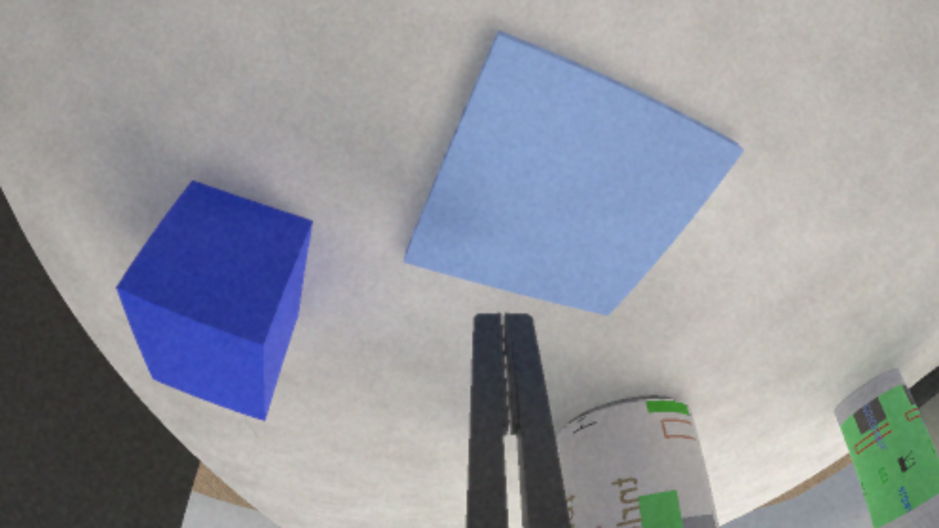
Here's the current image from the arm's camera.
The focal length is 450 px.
Could you work out how far sideways the hand must move to line up with the bottle at (881, 460)? Roughly is fine. Spell it out.

right by eleven inches

From the wrist camera, does the block at (219, 297) show up left or right of the gripper?

left

From the wrist camera, does the can at (642, 515) show up left or right of the gripper?

right

